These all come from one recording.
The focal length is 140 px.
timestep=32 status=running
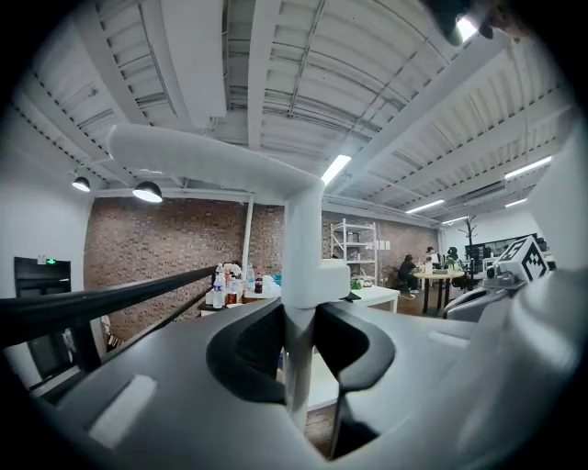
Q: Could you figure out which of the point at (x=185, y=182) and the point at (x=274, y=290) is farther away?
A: The farther one is the point at (x=185, y=182).
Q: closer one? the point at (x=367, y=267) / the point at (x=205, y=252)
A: The point at (x=205, y=252) is nearer the lens.
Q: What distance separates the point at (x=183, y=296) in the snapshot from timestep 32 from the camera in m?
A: It's 2.54 meters away.
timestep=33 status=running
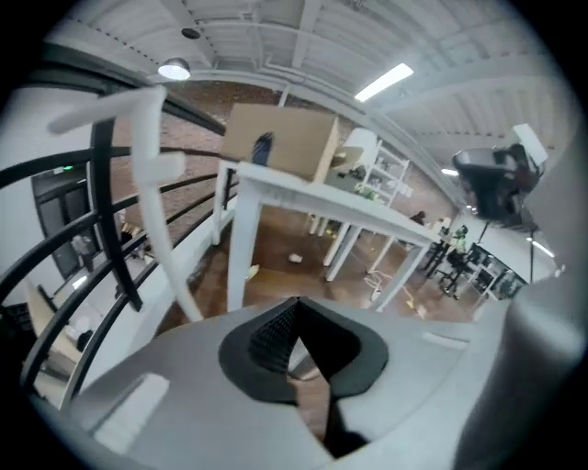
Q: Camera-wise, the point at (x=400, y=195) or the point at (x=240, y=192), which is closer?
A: The point at (x=240, y=192), it seems.
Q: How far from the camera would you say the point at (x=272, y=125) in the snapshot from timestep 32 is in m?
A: Approximately 1.81 meters.
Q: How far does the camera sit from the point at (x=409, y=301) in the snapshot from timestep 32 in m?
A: Approximately 2.70 meters.
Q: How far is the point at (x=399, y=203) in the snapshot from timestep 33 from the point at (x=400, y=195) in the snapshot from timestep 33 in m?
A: They're about 0.25 meters apart.
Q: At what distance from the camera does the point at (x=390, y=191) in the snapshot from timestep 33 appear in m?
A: The depth is 3.55 meters.
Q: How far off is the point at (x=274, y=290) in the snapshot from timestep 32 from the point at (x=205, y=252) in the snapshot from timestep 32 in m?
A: Looks like 2.56 meters.
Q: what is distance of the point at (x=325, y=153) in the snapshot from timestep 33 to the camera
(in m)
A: Approximately 0.26 meters.
